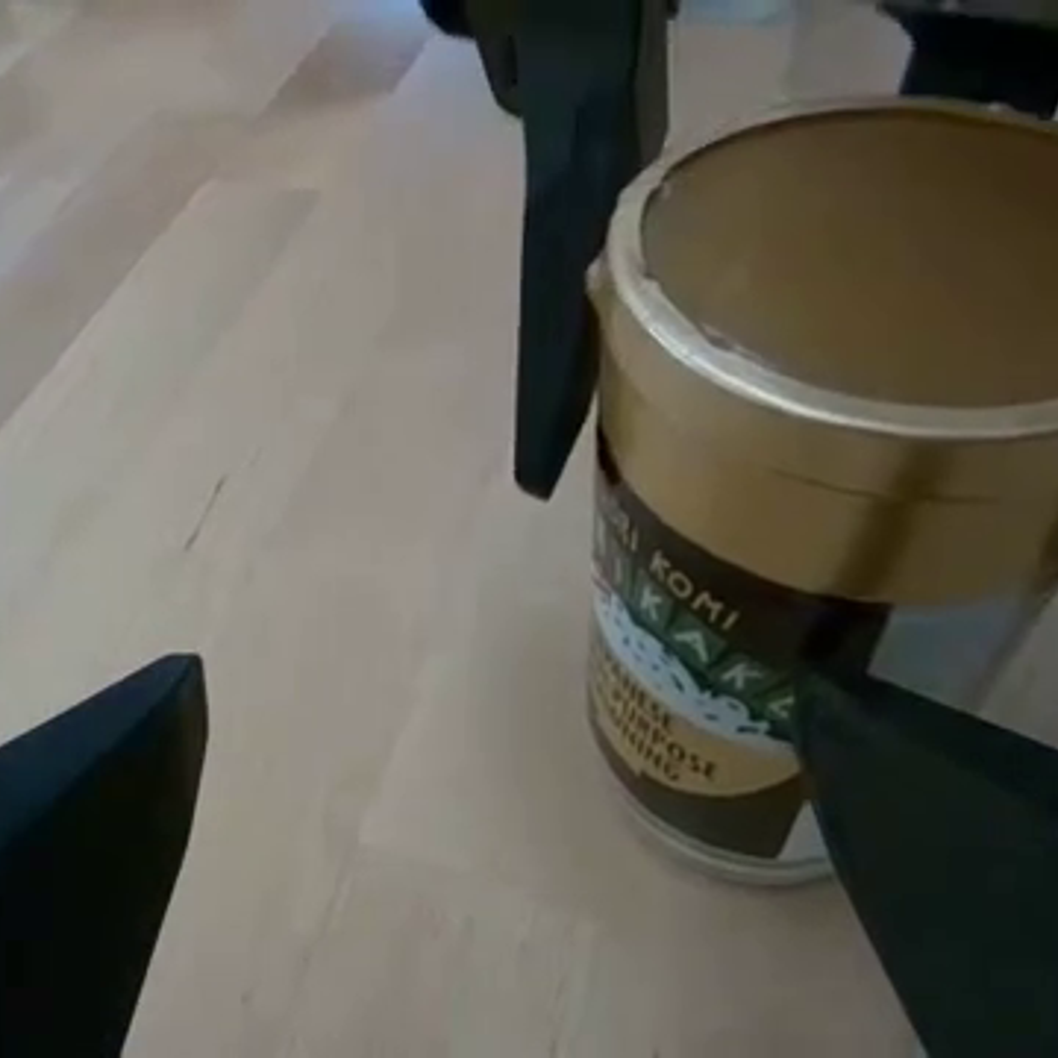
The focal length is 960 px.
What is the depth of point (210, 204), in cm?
33.0
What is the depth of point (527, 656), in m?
0.199
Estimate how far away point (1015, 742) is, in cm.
8.3
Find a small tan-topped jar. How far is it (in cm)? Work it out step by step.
Pixel: (921, 289)
Edges: (606, 249), (1037, 604)
Apparent size = √((1037 - 606)² + (604 - 249)²) = 558 px
Actual size ≈ 6.0 cm
Distance from the camera = focal length · actual size / apparent size = 960 · 6.0 / 558 = 10.3 cm
